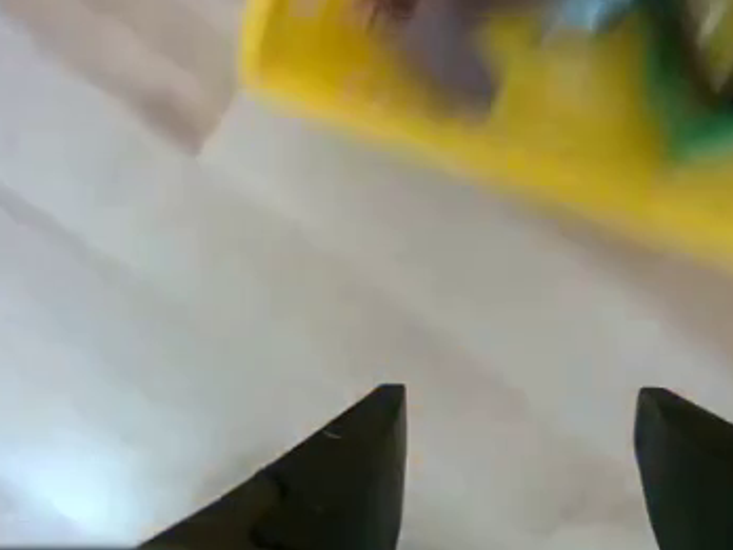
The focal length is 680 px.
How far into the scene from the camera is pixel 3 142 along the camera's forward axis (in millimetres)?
215

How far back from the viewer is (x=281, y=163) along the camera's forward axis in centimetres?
20.2

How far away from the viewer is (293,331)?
0.706 ft

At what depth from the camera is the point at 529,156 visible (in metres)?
0.13

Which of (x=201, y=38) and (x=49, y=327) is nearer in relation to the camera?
(x=201, y=38)

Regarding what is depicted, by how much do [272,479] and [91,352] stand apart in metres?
0.17

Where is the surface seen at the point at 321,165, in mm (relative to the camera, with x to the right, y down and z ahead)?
(-12, -31, 200)

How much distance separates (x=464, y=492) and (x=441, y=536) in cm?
1.9

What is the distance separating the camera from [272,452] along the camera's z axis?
228 millimetres

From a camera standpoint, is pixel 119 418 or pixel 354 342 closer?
pixel 354 342

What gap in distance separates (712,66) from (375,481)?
0.12 m

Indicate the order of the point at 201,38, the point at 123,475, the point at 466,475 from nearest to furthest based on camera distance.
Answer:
the point at 201,38 → the point at 466,475 → the point at 123,475

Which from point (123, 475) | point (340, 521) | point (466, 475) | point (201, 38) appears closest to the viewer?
point (340, 521)

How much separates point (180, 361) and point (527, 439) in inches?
4.44

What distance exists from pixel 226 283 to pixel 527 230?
0.09m

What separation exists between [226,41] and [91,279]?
84 millimetres

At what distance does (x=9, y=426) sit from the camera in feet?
0.79

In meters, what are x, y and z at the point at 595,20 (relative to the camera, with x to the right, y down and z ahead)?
(0.054, -0.060, 0.158)

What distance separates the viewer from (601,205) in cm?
13.2

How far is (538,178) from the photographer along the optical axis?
5.21 inches

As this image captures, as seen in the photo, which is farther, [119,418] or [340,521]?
[119,418]

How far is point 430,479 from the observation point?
0.723ft

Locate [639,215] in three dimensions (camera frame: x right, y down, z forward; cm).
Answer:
(5.5, -1.2, 13.3)
